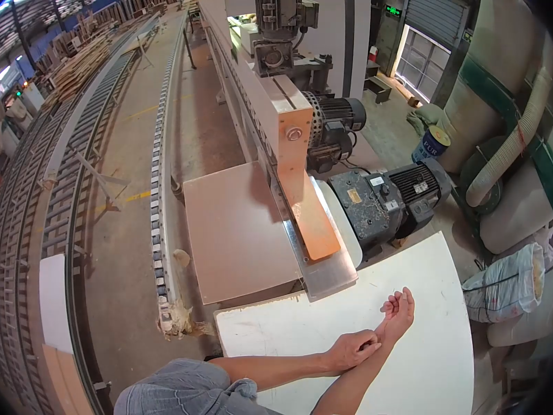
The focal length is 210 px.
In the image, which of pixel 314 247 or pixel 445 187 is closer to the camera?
pixel 314 247

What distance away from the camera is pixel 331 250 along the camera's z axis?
514 millimetres

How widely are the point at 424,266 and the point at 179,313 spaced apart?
72.4cm

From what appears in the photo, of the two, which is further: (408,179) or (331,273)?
(408,179)

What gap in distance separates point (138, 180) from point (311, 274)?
2258 millimetres

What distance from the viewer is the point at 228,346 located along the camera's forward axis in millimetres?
444

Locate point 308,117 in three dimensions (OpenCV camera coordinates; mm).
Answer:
(74, -199, 445)

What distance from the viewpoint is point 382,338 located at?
1.281 feet

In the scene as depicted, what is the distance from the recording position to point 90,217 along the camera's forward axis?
5.418 ft

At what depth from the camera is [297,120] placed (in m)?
0.44

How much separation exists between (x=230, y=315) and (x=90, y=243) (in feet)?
6.74

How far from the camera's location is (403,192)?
68.6 centimetres

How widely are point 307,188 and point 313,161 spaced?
20.1 cm

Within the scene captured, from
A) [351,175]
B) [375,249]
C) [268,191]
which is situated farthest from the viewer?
[375,249]

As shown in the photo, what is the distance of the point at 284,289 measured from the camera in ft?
1.66

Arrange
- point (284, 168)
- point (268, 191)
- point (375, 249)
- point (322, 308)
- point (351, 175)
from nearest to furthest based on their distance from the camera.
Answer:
point (322, 308), point (284, 168), point (268, 191), point (351, 175), point (375, 249)

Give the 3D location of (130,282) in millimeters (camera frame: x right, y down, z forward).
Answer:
(-1089, 582, 1264)

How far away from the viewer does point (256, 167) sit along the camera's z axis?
66.8 cm

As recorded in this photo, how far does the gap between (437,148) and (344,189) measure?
158.5 centimetres

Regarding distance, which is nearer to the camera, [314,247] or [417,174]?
[314,247]

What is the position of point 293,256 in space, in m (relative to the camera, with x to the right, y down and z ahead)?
(0.043, 0.122, 0.530)

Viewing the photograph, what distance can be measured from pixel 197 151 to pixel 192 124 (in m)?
0.52

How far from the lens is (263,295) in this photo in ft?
1.66
